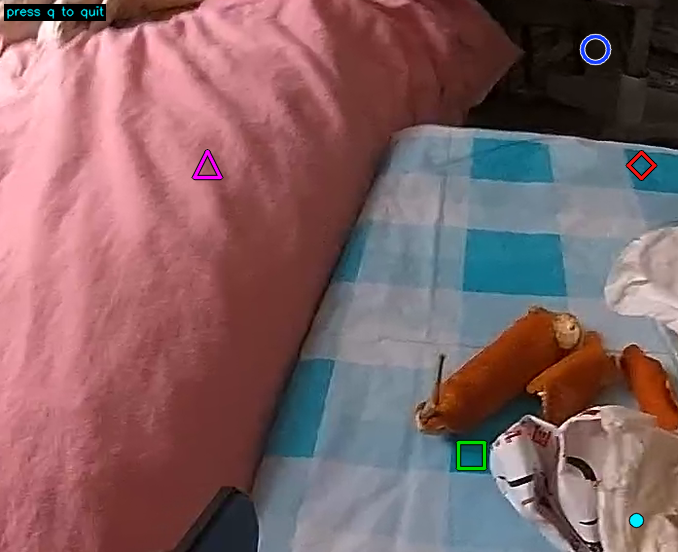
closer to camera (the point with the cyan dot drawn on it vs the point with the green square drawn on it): The point with the cyan dot drawn on it
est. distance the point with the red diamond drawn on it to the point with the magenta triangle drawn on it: 11.7 inches
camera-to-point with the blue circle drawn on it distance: 52.0 inches
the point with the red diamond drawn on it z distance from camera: 15.4 inches
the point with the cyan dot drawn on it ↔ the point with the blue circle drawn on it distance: 56.9 inches
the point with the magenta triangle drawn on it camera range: 13.9 inches
